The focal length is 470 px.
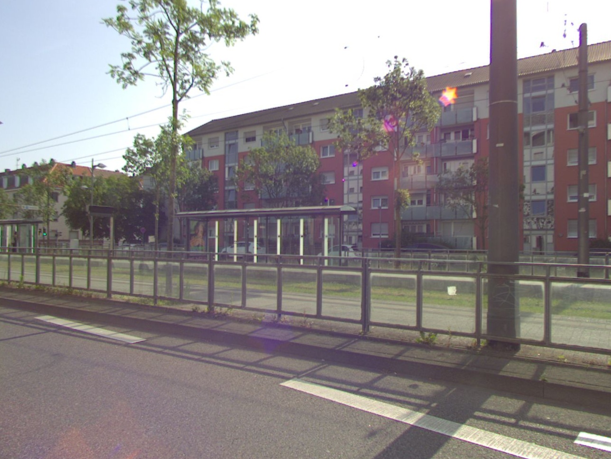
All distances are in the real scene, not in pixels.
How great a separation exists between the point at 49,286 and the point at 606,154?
37155mm

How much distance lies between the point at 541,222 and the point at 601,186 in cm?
561

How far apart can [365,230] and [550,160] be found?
53.3 feet

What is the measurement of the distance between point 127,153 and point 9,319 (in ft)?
58.7

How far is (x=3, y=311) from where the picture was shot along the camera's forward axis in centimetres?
942

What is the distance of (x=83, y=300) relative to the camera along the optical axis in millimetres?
9436

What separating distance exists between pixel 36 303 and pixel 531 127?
3765 centimetres

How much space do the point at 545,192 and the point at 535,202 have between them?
230 inches

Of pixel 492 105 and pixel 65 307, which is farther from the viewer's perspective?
pixel 65 307

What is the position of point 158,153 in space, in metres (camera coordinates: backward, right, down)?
(-25.29, -7.93, -4.00)

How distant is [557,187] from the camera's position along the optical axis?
36432 millimetres

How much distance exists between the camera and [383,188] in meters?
44.3

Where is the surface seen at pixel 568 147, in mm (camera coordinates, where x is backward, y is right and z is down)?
(-36129, 19595, -5948)

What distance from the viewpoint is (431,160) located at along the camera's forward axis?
42.0 m

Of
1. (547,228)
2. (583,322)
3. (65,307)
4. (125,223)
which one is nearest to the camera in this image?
(583,322)

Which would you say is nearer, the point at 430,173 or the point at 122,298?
the point at 122,298

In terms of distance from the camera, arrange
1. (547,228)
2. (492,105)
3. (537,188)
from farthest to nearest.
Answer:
(537,188), (547,228), (492,105)

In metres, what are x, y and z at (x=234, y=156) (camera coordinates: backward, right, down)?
(-54.94, -8.35, -8.20)

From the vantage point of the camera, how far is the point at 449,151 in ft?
134

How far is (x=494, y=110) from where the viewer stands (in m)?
5.50

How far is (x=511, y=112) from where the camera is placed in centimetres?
540

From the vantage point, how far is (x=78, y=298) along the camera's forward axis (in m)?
9.49

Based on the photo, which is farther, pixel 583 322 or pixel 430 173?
pixel 430 173
